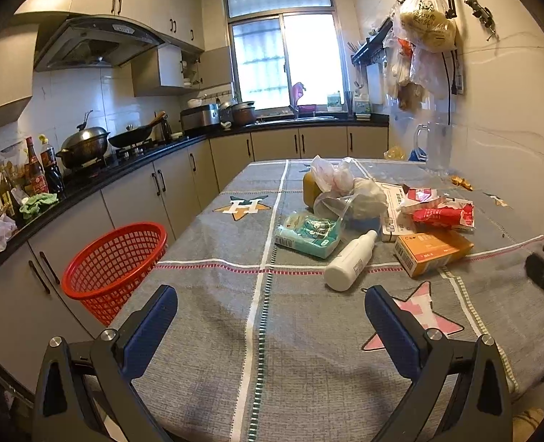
Question: Of the two, the white bottle located at (350, 260) and the spot at (98, 117), which is closest to the camera?
Answer: white bottle located at (350, 260)

Question: Please tell me the depth of the red wrapper located at (440, 215) as seen from the camera. Give it in cm.
Answer: 20.2

Question: Which sits further from the lens, the orange box located at (431, 251) or the teal packet located at (307, 235)?
Answer: teal packet

